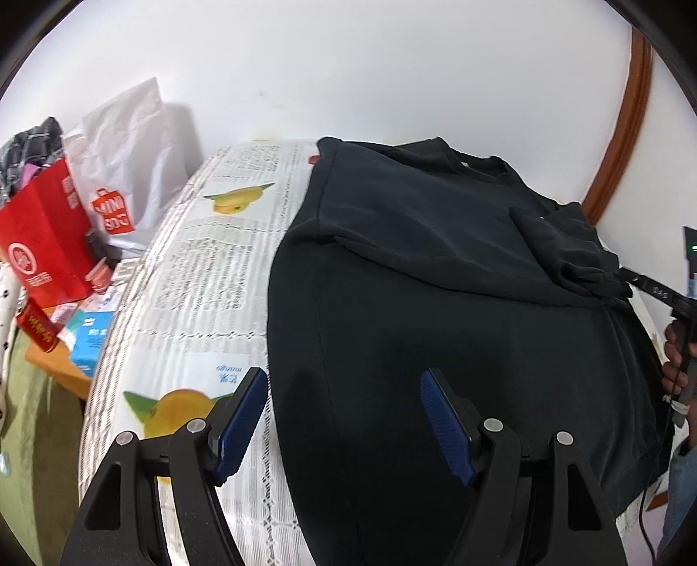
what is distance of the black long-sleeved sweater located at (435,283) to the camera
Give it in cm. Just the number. 21.0
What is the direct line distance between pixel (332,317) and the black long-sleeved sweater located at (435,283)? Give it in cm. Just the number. 9.2
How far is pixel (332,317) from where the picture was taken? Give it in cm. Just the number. 18.0
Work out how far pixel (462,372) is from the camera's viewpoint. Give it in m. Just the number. 0.168
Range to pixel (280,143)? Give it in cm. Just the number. 39.9
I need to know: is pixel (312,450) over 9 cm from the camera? Yes.
